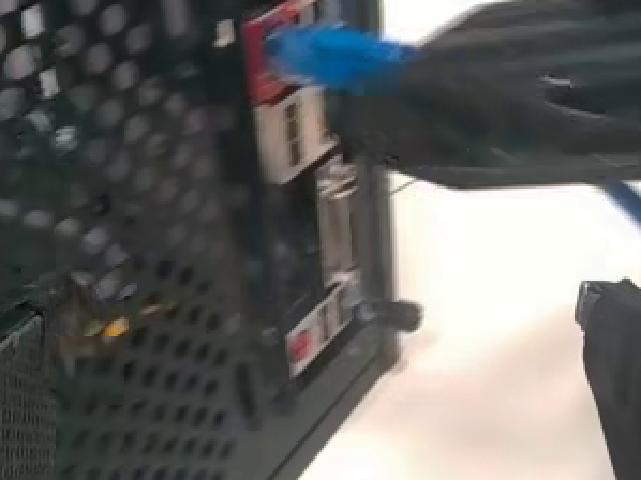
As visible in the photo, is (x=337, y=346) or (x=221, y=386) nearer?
(x=221, y=386)

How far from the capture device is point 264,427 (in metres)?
0.221

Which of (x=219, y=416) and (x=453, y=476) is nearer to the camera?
(x=219, y=416)

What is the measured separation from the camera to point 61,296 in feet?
0.352

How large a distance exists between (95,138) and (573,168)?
81 mm

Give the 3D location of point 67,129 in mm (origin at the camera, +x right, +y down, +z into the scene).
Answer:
(-43, -19, 142)

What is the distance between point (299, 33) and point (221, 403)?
0.088 meters

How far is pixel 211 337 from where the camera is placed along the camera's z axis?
19.3 centimetres

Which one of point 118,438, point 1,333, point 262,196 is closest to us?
point 1,333

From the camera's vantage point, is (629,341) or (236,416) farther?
(236,416)

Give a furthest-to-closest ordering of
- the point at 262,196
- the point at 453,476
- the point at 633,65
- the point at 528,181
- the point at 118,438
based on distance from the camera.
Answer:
the point at 453,476
the point at 262,196
the point at 118,438
the point at 528,181
the point at 633,65

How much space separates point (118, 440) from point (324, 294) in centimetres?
8.1

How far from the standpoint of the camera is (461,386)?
0.880 feet

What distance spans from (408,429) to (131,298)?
118mm

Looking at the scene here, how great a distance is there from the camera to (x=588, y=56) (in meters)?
0.132

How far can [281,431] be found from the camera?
0.749 feet

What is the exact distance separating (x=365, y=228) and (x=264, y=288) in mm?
48

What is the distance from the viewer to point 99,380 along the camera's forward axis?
163 mm

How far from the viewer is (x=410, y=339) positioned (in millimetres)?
288

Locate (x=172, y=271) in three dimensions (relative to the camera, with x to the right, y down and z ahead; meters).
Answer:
(-0.031, 0.007, 0.176)

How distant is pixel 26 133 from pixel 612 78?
9.2cm

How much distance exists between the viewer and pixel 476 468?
0.241 meters

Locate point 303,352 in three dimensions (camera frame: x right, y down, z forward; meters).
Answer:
(-0.005, 0.031, 0.231)
